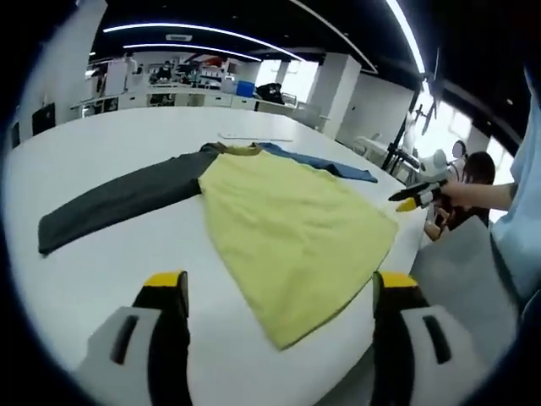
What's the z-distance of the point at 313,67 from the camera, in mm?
Approx. 4403 mm

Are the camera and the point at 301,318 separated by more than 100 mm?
Yes

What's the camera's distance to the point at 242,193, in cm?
Approx. 28.4 cm

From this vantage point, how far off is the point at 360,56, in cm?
Approx. 296.1 cm

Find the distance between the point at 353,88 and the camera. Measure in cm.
Approx. 373.3 cm

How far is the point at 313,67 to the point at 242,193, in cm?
Approx. 592.6 cm

